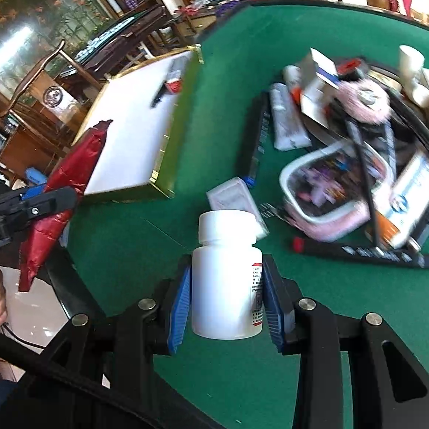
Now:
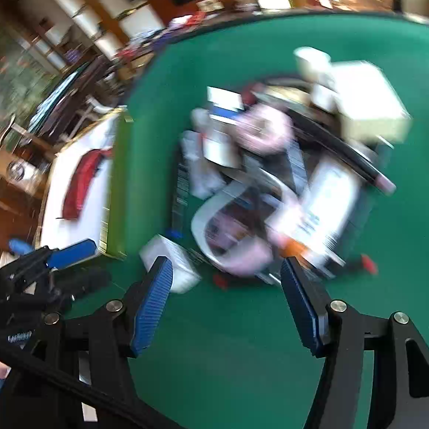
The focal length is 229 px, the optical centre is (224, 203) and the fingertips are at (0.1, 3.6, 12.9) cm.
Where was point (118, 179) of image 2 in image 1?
[181, 114]
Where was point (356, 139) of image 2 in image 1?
out of view
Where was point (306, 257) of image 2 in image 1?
[389, 236]
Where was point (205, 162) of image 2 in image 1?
[295, 117]
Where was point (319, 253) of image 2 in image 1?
[402, 233]
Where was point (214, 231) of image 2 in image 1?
[304, 186]
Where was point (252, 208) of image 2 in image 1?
[349, 169]
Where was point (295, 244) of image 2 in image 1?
[384, 220]
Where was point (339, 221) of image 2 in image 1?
[422, 210]
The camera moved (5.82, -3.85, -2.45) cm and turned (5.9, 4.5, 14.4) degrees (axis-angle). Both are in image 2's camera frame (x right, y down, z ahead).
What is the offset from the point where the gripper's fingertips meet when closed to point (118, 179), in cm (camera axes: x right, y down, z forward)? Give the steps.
In image 1: (181, 114)
Lens distortion: too large to triangulate
Depth ≈ 32.3 cm
Right of the camera ≈ -16.2 cm
Down from the camera ≈ -3.6 cm
From the fingertips = (right, down, depth) - fingertips = (-16.2, -3.6, 32.3) - (0.1, 3.6, 12.9) = (-16.3, -7.2, 19.4) cm
Between the fingers? no
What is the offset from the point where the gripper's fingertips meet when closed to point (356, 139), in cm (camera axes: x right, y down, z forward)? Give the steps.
In image 1: out of view, so can't triangulate
Depth ≈ 20.9 cm
Right of the camera ≈ 14.1 cm
Down from the camera ≈ -6.9 cm
From the fingertips = (right, down, depth) - fingertips = (14.1, -6.9, 20.9) - (0.1, 3.6, 12.9) = (14.0, -10.5, 8.0) cm
Between the fingers? no
